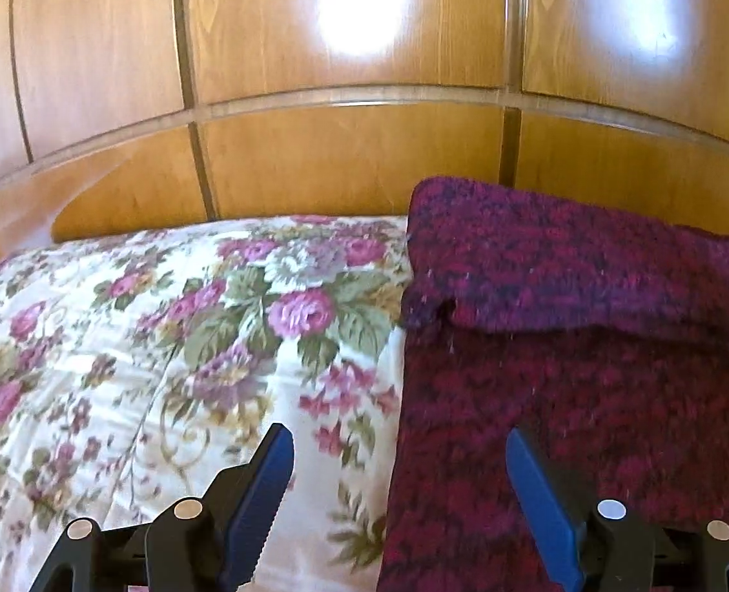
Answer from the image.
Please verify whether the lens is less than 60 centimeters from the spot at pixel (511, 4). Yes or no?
Yes
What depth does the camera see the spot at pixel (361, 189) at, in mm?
485 millimeters
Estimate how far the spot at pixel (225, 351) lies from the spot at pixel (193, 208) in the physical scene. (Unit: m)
0.340 meters
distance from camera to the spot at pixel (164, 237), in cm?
45.3 centimeters
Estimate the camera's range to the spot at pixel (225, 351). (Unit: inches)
10.8 inches
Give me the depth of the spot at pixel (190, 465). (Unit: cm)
19.7 centimeters
